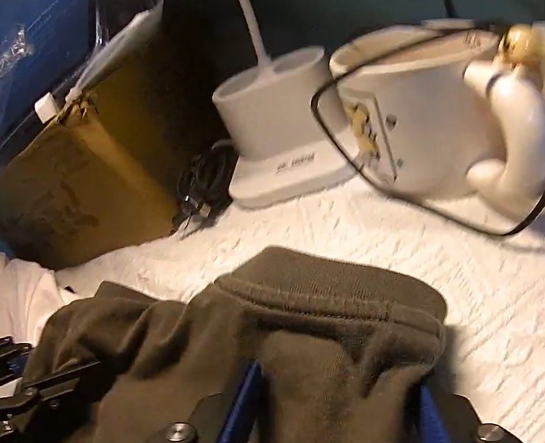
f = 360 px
Question: Find the distance between the big cream mug seen at [425, 118] and the camera.
Answer: 0.153 metres.

Question: Pixel [254, 411] — depth?
Answer: 0.101 metres.

Question: what depth is pixel [363, 74] at
Answer: 0.156 metres.

Question: What's the additional depth of pixel [353, 148] compared with pixel [104, 404]?
Answer: 0.090 metres.

Question: Which lies at a shorter distance from the camera: pixel [68, 324] or pixel [523, 194]?
Answer: Pixel [523, 194].

Question: camera to pixel [92, 259] distance pls
Answer: 0.314 metres.

Question: Pixel [523, 194] is how far from the big cream mug seen at [425, 118]?
Answer: 0.058 metres.

